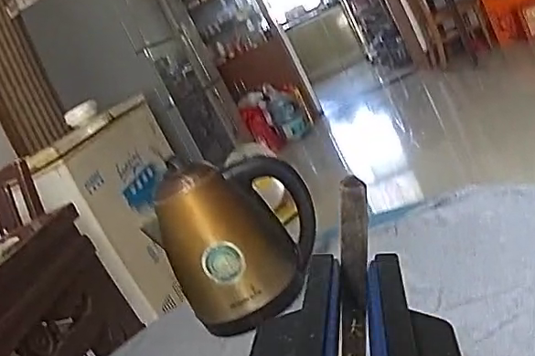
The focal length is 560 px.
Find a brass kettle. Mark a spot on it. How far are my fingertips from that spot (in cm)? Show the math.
Where the fingertips would meet: pixel (351, 277), depth ≈ 12.9 cm
Brass kettle: pixel (237, 263), depth ≈ 67.1 cm
Ahead = object depth - fingertip depth = 67.1 - 12.9 = 54.2 cm
Right of the fingertips ≈ -13.6 cm
Down from the fingertips ≈ 13.7 cm
Distance = √(ahead² + right² + down²) = √(54.2² + (-13.6)² + 13.7²) = 57.5 cm
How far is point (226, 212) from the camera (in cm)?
68.5
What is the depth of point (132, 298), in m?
1.870
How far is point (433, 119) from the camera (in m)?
3.288
